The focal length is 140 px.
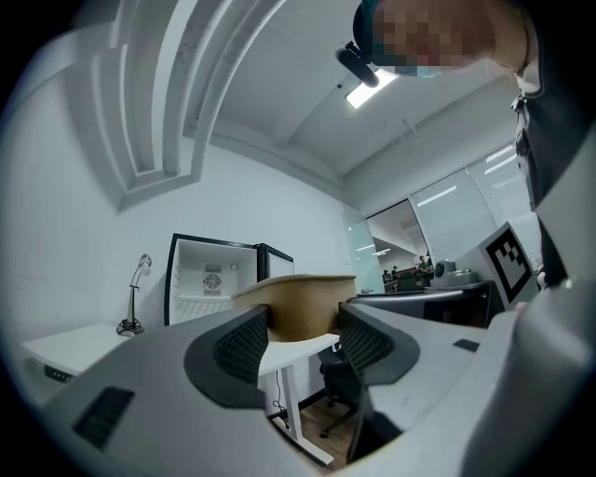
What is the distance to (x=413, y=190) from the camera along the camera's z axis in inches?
75.56

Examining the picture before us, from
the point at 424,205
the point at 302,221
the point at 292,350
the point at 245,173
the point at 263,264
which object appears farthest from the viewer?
the point at 424,205

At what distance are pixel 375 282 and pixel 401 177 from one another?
1916 mm

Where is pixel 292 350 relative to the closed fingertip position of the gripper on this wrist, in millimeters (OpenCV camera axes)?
(-38, 408, 371)

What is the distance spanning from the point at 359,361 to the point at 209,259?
2.852 ft

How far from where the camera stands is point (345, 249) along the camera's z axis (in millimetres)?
1939

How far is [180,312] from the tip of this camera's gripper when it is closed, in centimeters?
81.3

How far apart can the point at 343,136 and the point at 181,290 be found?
9.331ft

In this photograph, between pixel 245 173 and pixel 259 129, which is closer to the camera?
pixel 245 173

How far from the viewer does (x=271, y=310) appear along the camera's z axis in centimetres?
9.2

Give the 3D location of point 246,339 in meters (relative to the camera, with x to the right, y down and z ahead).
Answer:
(-0.029, 0.056, 0.064)

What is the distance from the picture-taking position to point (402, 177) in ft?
6.751

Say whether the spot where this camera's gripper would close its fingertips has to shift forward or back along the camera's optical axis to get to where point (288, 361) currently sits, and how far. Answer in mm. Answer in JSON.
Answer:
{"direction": "forward", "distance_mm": 286}

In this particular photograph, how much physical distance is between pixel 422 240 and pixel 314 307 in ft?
11.765

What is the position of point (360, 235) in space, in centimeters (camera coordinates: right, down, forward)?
(107.2, -4.0, 237.6)

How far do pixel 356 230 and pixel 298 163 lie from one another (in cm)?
148.7

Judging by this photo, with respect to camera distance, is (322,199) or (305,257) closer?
(305,257)

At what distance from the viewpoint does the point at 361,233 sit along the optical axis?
7.928ft

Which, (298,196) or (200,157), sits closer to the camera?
(200,157)

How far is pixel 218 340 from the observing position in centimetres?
4.5

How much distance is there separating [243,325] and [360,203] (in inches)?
118.23

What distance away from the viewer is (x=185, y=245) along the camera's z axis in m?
0.545

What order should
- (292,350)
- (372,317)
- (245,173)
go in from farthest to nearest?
1. (245,173)
2. (292,350)
3. (372,317)

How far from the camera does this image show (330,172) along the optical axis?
270.5 cm

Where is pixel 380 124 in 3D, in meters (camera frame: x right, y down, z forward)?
(1.343, -1.903, 1.789)

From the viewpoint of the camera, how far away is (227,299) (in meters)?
0.714

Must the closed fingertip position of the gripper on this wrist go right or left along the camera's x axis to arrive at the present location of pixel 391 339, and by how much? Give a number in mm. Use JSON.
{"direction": "right", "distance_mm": 29}
